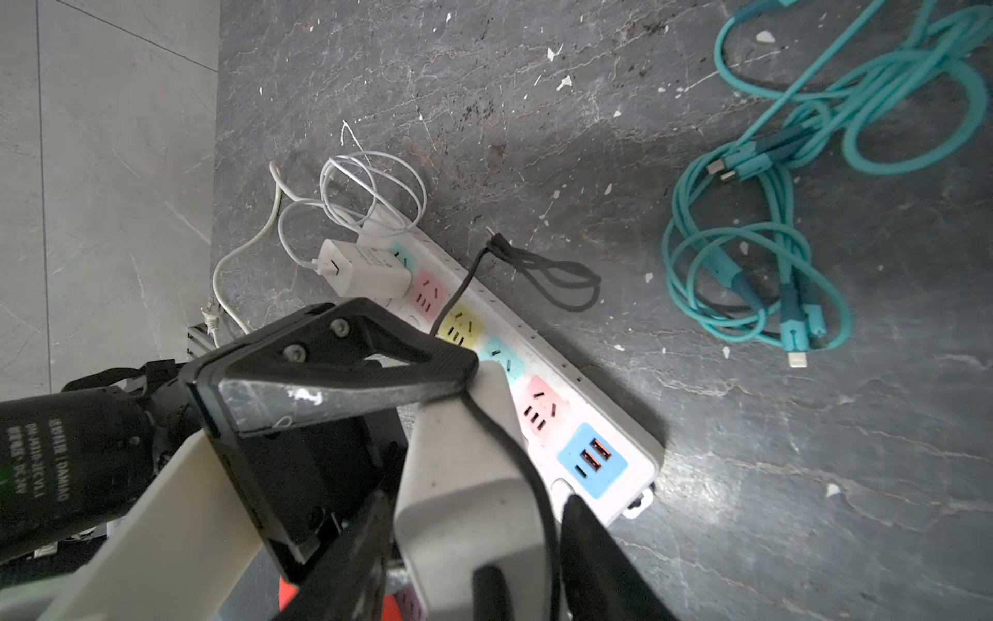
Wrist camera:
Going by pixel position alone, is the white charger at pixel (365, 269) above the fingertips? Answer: yes
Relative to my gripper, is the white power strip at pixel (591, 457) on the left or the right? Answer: right
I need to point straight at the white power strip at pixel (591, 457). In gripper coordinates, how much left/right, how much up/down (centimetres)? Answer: 7.7 cm right; 9.3 cm down
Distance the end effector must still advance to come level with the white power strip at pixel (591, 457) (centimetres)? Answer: 9.8 cm
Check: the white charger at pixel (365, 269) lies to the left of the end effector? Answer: yes
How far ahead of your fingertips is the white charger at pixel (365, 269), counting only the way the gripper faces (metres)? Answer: 0.184 m
